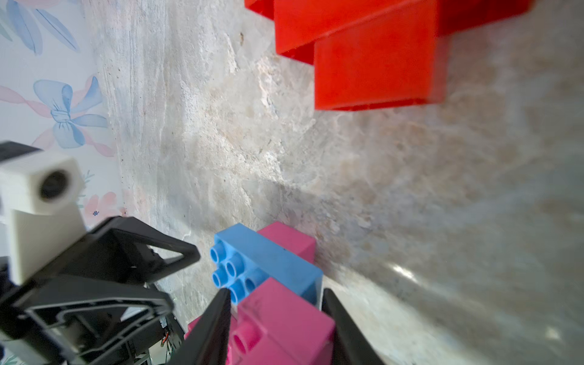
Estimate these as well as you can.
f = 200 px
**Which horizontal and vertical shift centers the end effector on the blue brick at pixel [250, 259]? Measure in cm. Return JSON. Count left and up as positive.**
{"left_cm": 1.5, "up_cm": 1.2}

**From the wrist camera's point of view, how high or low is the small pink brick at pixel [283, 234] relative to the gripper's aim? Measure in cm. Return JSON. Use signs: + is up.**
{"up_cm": 0.7}

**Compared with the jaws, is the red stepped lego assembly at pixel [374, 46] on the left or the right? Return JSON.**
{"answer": "right"}

